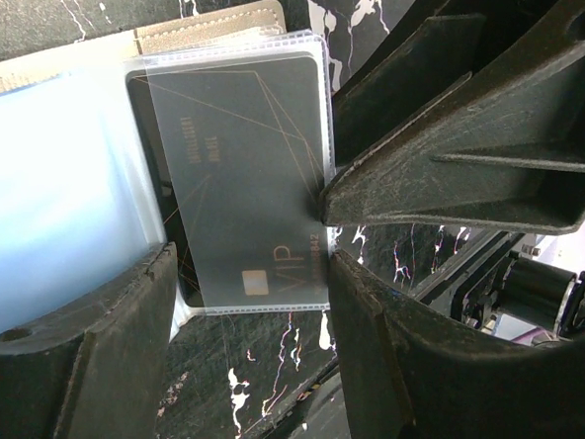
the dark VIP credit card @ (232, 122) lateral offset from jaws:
Left: 0.5 cm
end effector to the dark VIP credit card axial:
1.4 cm
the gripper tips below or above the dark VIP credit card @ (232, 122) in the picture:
Below
